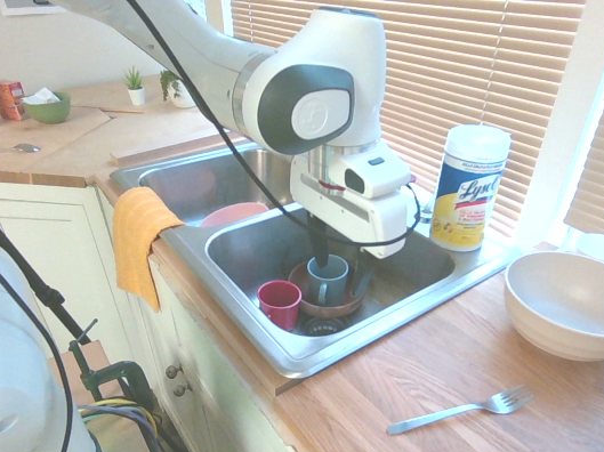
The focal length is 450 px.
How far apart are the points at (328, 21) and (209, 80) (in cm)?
13.4
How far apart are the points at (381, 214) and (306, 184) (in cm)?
15.2
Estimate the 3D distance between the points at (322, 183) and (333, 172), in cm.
4.3
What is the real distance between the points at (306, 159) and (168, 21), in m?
0.23
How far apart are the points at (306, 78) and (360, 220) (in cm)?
18.9
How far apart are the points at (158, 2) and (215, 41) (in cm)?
7.4
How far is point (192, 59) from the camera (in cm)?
45.5
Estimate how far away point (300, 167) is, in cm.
60.9
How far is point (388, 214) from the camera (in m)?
0.50
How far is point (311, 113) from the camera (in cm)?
42.1
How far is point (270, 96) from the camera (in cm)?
40.6
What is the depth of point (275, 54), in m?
0.43
